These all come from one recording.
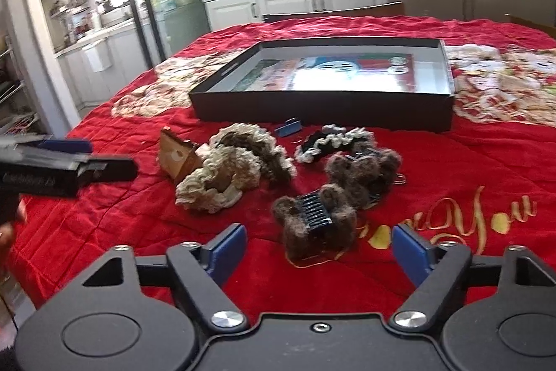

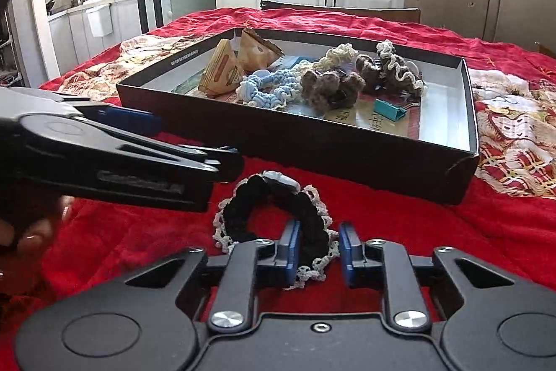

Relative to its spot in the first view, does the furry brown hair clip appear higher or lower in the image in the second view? higher
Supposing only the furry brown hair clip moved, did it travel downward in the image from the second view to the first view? yes
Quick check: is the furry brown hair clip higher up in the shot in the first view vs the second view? no
